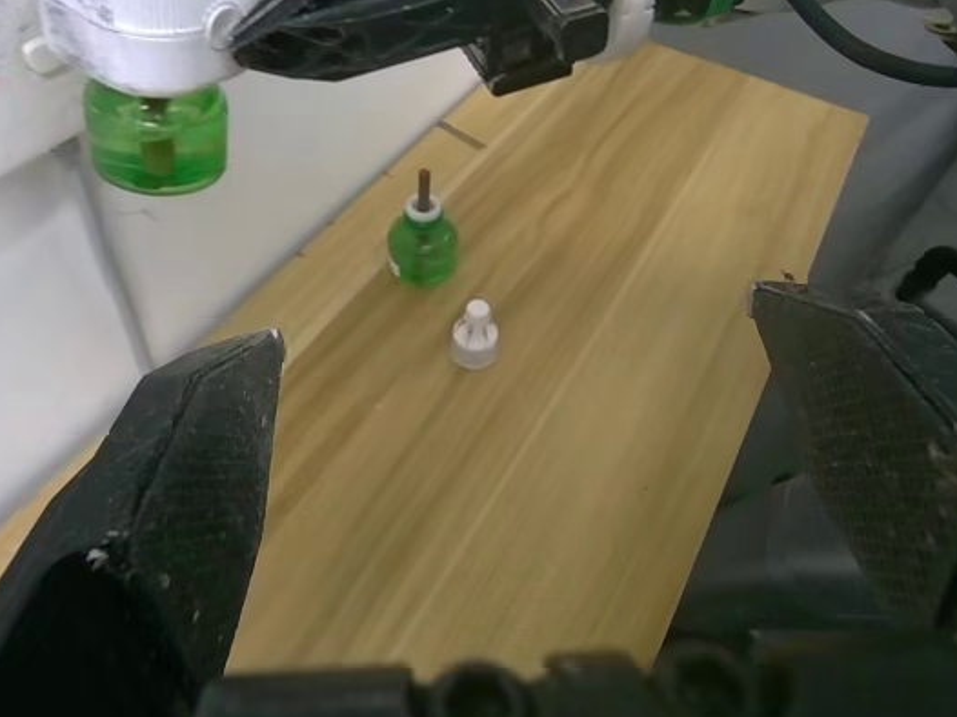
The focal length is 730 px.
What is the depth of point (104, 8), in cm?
17.8
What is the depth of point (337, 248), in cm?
43.8
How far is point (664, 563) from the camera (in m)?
0.324
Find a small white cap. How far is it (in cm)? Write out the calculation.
Pixel: (475, 333)
Opposite edges: (472, 370), (478, 299)
Apparent size = sqrt((478 - 472)^2 + (370 - 299)^2) = 71 px
True size ≈ 3.8 cm
Depth = focal length * true size / apparent size = 730 * 3.8 / 71 = 39.1 cm
